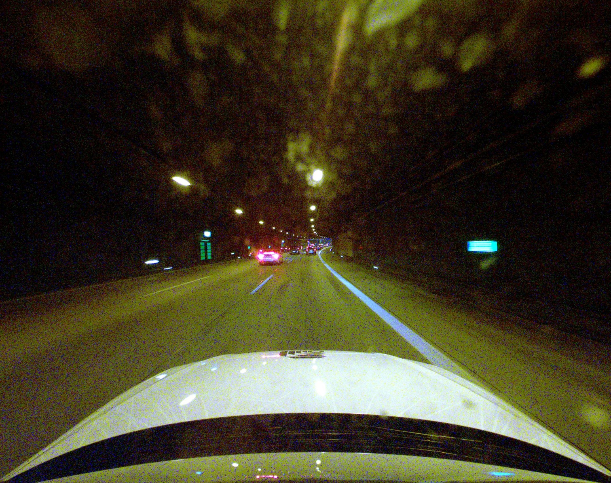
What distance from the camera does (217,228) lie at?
32.3m

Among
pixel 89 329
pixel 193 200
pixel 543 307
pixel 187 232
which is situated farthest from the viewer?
pixel 187 232

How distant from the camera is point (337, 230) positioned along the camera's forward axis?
50.8m

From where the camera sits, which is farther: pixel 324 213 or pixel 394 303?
pixel 324 213

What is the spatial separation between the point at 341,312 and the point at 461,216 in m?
6.30

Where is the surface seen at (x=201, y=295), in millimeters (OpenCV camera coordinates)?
(-3387, 1717, 8773)

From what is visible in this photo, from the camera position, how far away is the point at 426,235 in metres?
12.5

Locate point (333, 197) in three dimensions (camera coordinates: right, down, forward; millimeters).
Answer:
(2048, -3275, 21058)

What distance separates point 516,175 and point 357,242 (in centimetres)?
2276

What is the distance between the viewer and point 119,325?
5374mm

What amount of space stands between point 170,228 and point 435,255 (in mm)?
19044

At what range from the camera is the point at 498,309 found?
651 cm

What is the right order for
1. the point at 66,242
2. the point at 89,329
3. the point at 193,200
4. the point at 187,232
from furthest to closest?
the point at 187,232 > the point at 193,200 > the point at 66,242 > the point at 89,329

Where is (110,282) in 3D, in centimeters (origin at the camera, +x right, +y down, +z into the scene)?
(-895, 186, 1229)

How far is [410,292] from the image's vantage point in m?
9.01

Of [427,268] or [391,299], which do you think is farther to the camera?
[427,268]

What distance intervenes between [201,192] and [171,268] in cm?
660

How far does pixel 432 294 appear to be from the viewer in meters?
8.61

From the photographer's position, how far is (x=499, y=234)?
25.9 ft

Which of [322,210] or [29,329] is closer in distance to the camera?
[29,329]

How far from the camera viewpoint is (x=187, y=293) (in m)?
9.08

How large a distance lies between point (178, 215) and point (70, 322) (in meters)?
18.7

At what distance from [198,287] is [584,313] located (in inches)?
428
